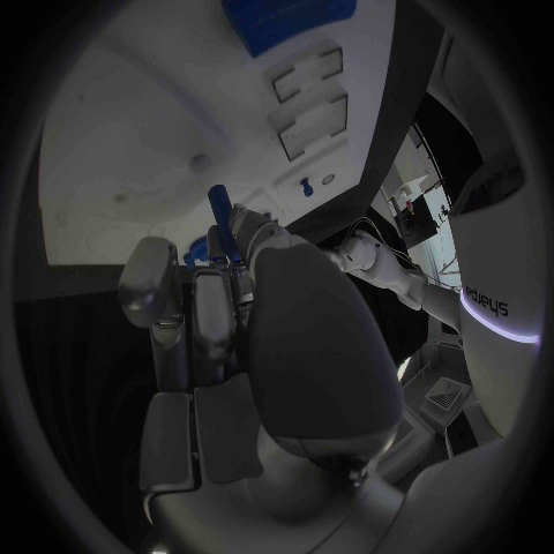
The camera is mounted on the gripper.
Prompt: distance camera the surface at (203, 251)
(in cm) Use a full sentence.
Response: Looking through the camera, the surface at (203, 251) is about 23.9 cm away.

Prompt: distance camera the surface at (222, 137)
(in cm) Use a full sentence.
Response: Looking through the camera, the surface at (222, 137) is about 10.1 cm away.

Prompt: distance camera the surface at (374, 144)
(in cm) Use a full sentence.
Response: Looking through the camera, the surface at (374, 144) is about 17.8 cm away.

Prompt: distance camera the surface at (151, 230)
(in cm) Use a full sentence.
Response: Looking through the camera, the surface at (151, 230) is about 14.5 cm away.

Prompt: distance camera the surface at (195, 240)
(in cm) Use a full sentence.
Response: Looking through the camera, the surface at (195, 240) is about 22.4 cm away.

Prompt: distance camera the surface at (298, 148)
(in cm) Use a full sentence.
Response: Looking through the camera, the surface at (298, 148) is about 12.8 cm away.

